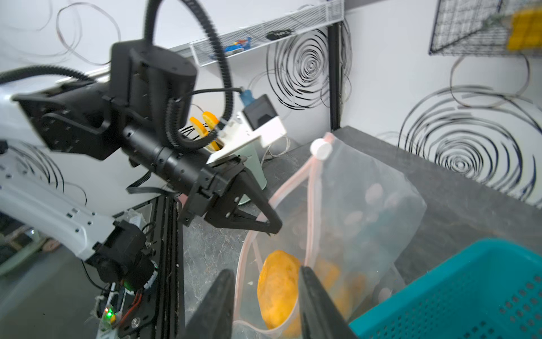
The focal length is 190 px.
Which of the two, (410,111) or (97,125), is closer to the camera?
(97,125)

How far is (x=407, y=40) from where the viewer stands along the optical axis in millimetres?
492

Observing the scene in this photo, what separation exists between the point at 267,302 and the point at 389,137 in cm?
64.1

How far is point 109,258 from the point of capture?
1.114 ft

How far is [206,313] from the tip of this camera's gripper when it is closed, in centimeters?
3.7

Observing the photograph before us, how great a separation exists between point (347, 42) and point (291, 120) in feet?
1.03

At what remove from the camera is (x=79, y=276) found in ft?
1.60

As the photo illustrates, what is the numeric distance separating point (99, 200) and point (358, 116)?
3.146 feet

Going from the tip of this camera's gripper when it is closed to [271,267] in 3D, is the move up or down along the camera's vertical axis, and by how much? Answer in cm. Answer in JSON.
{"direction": "down", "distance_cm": 5.5}

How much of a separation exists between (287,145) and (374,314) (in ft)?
1.86

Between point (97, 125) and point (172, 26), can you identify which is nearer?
point (97, 125)

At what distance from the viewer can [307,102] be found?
0.75 metres

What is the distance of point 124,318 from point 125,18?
2.067ft

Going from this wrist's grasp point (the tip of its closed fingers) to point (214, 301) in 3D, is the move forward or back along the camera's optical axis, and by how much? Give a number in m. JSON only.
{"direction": "back", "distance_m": 0.024}

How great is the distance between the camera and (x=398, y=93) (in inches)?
22.14

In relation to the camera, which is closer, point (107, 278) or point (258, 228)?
point (258, 228)

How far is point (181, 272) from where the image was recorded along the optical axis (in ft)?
1.43

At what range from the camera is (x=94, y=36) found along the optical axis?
1.508 feet

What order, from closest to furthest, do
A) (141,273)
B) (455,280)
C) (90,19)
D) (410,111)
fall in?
1. (455,280)
2. (141,273)
3. (90,19)
4. (410,111)

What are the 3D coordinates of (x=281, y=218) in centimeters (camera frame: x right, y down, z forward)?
(1.9, 5.7, 23.3)

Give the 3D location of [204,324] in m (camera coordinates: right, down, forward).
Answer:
(-0.020, 0.047, 0.061)

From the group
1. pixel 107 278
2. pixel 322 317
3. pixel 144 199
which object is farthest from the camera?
pixel 144 199

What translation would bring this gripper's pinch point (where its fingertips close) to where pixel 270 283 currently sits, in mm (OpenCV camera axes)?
(4, 66, 112)

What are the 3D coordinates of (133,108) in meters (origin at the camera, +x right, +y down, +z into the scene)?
(-0.127, -0.054, 0.182)

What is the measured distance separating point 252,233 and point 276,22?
54.0 cm

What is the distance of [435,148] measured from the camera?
515 mm

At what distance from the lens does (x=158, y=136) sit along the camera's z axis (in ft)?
0.65
